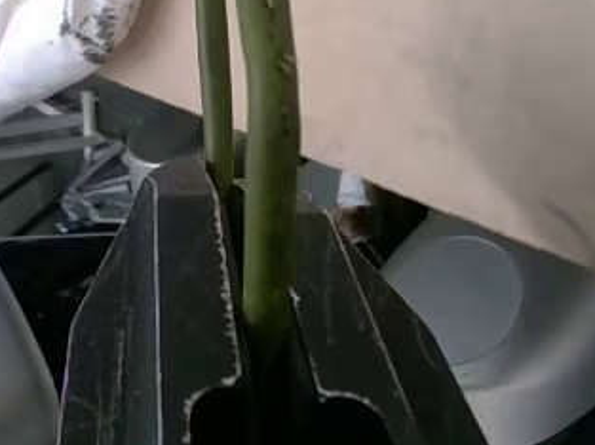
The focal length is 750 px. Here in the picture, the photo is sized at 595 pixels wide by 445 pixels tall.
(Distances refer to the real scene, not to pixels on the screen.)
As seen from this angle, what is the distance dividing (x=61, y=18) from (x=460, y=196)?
12.5cm

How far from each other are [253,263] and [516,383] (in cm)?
25.7

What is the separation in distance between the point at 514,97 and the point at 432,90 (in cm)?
1.6

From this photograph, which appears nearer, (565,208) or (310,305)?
(310,305)

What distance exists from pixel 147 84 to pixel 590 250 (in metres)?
0.138

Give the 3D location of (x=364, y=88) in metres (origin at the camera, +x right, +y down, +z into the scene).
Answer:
(0.012, -0.025, 0.142)

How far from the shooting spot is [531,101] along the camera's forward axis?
11.7cm

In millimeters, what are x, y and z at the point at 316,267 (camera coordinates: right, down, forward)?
(1, 4, 69)

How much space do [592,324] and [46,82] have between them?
213 millimetres

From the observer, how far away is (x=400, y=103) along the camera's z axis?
0.448ft

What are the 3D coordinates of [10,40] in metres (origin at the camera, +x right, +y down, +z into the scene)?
(-0.101, -0.064, 0.249)

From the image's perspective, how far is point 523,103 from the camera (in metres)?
0.118

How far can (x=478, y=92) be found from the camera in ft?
0.407

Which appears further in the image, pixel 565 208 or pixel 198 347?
pixel 565 208

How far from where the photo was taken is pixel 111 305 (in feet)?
0.212

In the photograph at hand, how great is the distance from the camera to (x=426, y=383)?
63mm

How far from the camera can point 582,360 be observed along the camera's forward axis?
11.83 inches

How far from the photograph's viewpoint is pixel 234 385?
5.8 centimetres

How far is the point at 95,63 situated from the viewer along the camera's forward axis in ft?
0.697

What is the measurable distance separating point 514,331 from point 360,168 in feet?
0.559
